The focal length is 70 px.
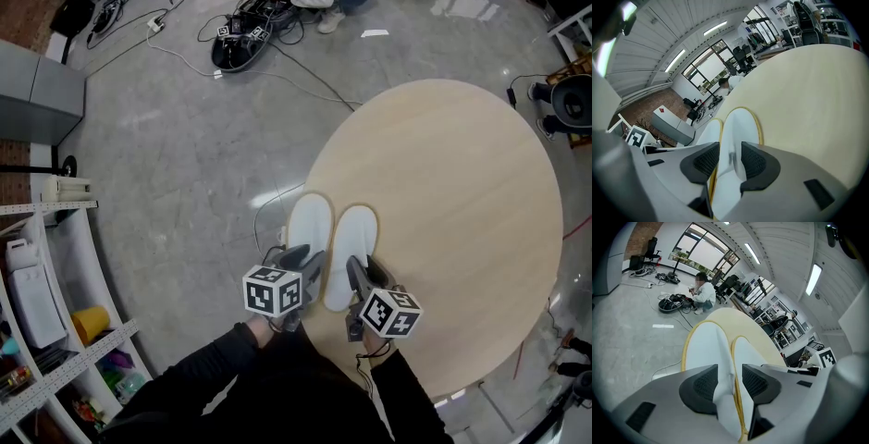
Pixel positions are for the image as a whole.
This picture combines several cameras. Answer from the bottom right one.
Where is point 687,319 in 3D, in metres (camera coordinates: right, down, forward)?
(-0.784, -0.239, 1.043)

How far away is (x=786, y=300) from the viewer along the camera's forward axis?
20.704ft

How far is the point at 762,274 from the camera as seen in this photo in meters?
3.34

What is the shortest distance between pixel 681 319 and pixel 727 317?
103.6cm

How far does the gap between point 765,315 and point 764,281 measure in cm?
535.6

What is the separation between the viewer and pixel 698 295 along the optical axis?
100.9 centimetres

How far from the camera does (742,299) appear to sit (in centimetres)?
586.5

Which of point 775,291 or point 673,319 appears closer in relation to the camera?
point 673,319

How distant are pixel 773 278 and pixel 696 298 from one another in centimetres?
438.3

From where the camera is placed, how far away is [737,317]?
1.440ft

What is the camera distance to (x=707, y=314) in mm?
1532

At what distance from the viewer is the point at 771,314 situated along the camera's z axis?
2.98 m

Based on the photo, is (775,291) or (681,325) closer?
(681,325)

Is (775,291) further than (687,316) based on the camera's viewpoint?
Yes

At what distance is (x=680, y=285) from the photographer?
148.3 cm

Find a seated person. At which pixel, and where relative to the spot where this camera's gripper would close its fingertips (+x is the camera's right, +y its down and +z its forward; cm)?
(702, 293), offset (-52.1, -74.2, 90.1)

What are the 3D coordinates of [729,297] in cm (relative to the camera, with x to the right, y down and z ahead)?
(-9.3, -149.8, 262.0)

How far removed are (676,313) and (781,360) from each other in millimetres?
1661
